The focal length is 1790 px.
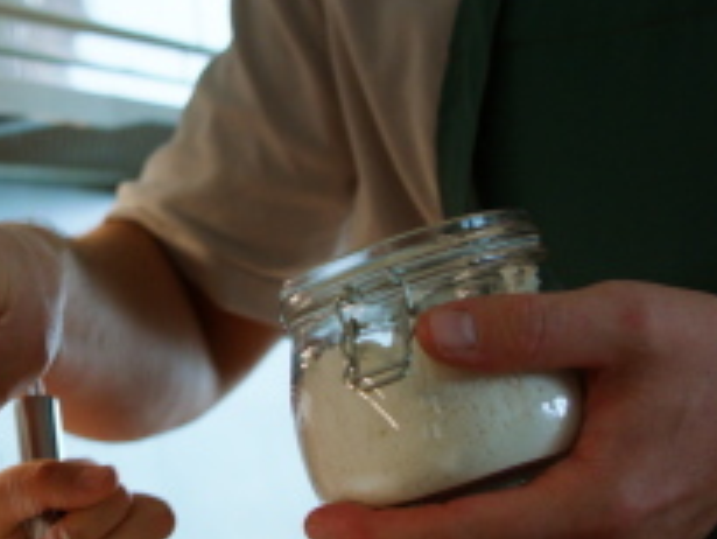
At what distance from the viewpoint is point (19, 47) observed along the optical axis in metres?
1.32

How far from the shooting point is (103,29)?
1427 mm

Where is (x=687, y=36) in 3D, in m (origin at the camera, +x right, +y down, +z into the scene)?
(0.17, -0.12, 0.97)

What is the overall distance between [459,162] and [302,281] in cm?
33

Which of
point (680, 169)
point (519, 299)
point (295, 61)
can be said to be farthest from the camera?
point (295, 61)

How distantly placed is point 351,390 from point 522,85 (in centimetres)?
39

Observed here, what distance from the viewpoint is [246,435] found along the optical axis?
7.63 ft

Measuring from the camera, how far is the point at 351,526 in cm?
66

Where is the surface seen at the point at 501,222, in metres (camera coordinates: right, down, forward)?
(0.05, -0.02, 0.70)

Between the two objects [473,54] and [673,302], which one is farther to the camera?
[473,54]

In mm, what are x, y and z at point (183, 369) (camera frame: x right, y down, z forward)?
(-110, 63, 1127)

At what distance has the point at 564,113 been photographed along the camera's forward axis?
993 mm

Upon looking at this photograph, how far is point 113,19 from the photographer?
4.70 feet

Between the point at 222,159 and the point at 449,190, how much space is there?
18cm

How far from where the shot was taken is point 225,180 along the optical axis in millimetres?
1130

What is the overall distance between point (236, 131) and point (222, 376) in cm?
17

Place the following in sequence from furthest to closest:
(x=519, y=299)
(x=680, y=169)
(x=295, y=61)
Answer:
(x=295, y=61)
(x=680, y=169)
(x=519, y=299)

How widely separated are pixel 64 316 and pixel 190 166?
0.21 m

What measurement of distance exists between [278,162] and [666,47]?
0.27m

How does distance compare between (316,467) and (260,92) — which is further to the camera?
(260,92)

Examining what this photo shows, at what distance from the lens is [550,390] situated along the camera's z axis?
2.16 feet

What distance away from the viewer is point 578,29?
1.00 metres

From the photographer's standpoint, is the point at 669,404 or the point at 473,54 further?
the point at 473,54
